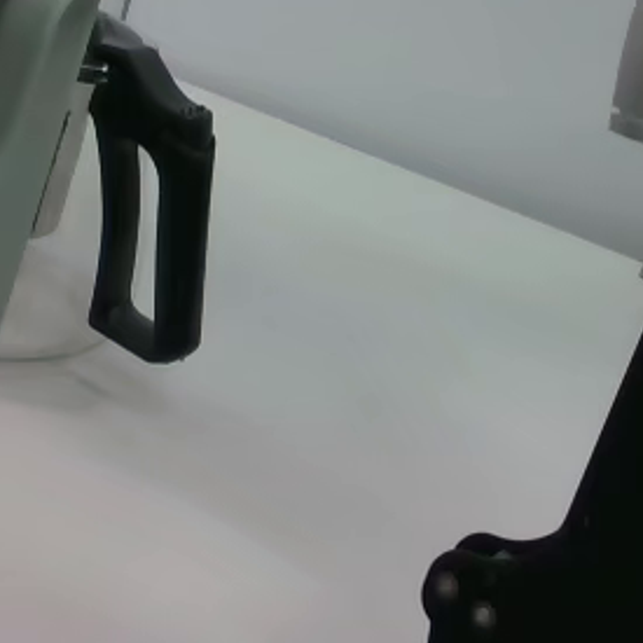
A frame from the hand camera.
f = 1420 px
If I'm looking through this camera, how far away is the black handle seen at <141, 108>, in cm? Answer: ~47.5 centimeters
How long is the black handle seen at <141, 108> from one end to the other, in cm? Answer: ~10.9 centimeters
